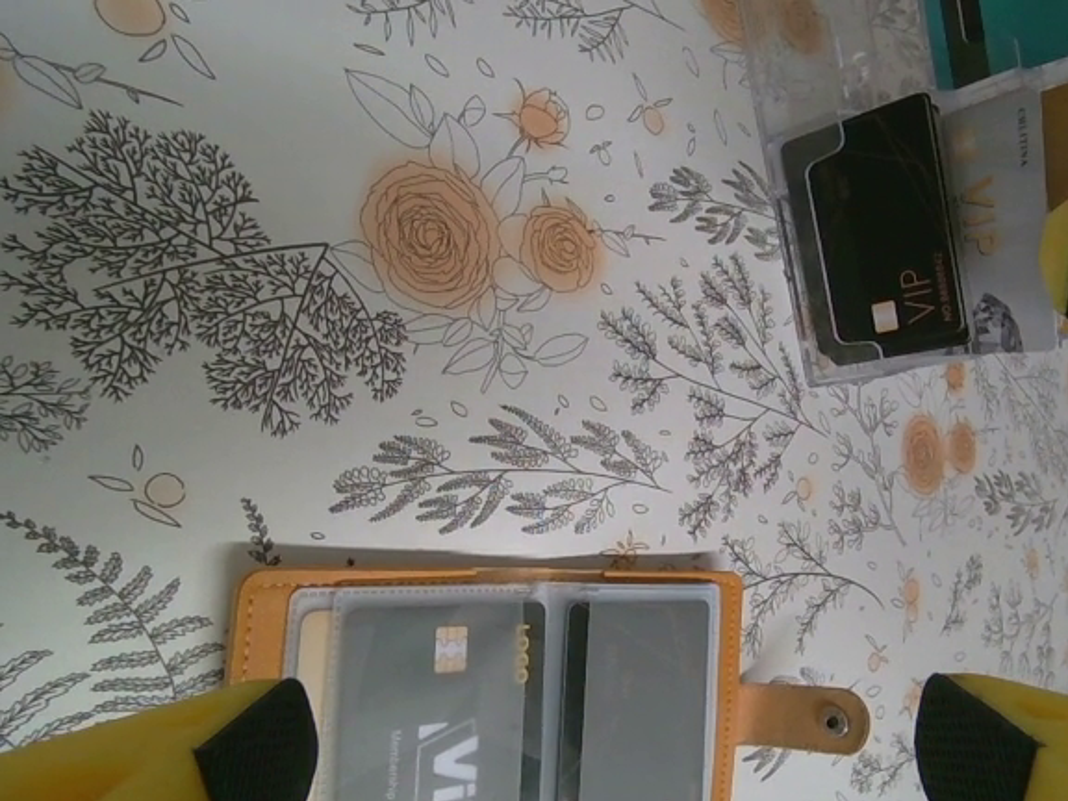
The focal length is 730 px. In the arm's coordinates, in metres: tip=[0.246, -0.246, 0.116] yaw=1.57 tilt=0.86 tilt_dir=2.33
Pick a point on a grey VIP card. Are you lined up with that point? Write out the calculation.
Grey VIP card: at (434, 686)
Where the gripper would land if it went straight down: (354, 629)
Gap right in the picture ≈ 0.020 m
Gap up in the picture ≈ -0.015 m
Picture right, in the arm's axes = (cos(yaw), sin(yaw)) = (cos(1.57), sin(1.57)) = (0.001, 1.000)
Picture up, in the arm's axes = (-sin(yaw), cos(yaw)) = (-1.000, 0.001)
Move = gap right × picture right + gap up × picture up = 0.020 × (0.001, 1.000) + (-0.015) × (-1.000, 0.001) = (0.015, 0.020) m
Target = tip + move = (0.246, -0.246) + (0.015, 0.020) = (0.261, -0.226) m
Distance to move = √(0.015² + 0.020²) = 0.025 m
Lined up (within 0.02 m)? 0.025 ≥ 0.02, so no
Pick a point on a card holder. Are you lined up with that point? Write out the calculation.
Card holder: at (533, 727)
Where the gripper would land if it went straight down: (354, 629)
Gap right in the picture ≈ 0.048 m
Gap up in the picture ≈ -0.030 m
Picture right, in the arm's axes = (cos(yaw), sin(yaw)) = (cos(1.57), sin(1.57)) = (0.001, 1.000)
Picture up, in the arm's axes = (-sin(yaw), cos(yaw)) = (-1.000, 0.001)
Move = gap right × picture right + gap up × picture up = 0.048 × (0.001, 1.000) + (-0.030) × (-1.000, 0.001) = (0.030, 0.048) m
Target = tip + move = (0.246, -0.246) + (0.030, 0.048) = (0.276, -0.198) m
Distance to move = √(0.030² + 0.048²) = 0.057 m
Lined up (within 0.02 m)? 0.057 ≥ 0.02, so no
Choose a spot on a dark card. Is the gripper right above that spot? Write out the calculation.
Dark card: at (636, 657)
Where the gripper would land if it went straight down: (354, 629)
Gap right in the picture ≈ 0.084 m
Gap up in the picture ≈ -0.016 m
Picture right, in the arm's axes = (cos(yaw), sin(yaw)) = (cos(1.57), sin(1.57)) = (0.001, 1.000)
Picture up, in the arm's axes = (-sin(yaw), cos(yaw)) = (-1.000, 0.001)
Move = gap right × picture right + gap up × picture up = 0.084 × (0.001, 1.000) + (-0.016) × (-1.000, 0.001) = (0.016, 0.084) m
Target = tip + move = (0.246, -0.246) + (0.016, 0.084) = (0.262, -0.162) m
Distance to move = √(0.016² + 0.084²) = 0.086 m
Lined up (within 0.02 m)? 0.086 ≥ 0.02, so no
